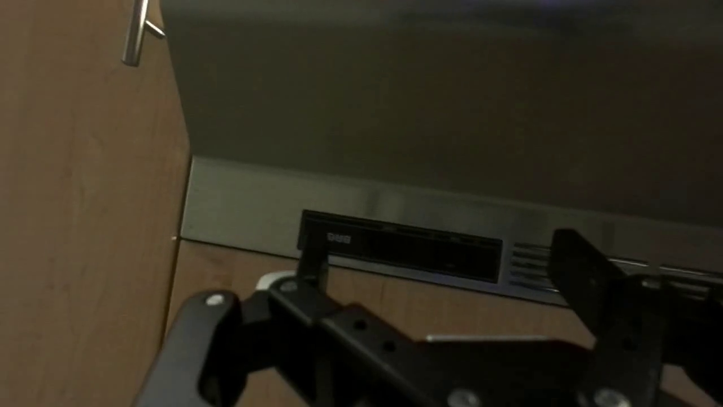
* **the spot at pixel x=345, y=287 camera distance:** 302mm
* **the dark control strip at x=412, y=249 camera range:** 295mm
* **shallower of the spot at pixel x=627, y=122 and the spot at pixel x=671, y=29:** the spot at pixel x=671, y=29
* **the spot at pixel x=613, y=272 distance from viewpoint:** 127mm
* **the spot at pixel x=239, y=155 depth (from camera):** 314mm
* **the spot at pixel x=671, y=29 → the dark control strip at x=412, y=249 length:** 188mm
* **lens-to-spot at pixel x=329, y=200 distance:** 309mm
